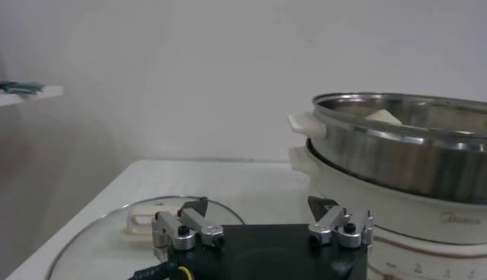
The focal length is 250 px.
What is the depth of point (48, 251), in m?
0.37
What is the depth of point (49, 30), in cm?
60.9
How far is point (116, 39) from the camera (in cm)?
61.5
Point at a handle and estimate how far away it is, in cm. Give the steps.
Position in the image: (307, 125)
Edges: (290, 125), (325, 125)
Size in the image = 325 - 290 = 35 px
True size ≈ 4.7 cm
Depth = focal length · true size / size in the image = 250 · 4.7 / 35 = 33.6 cm
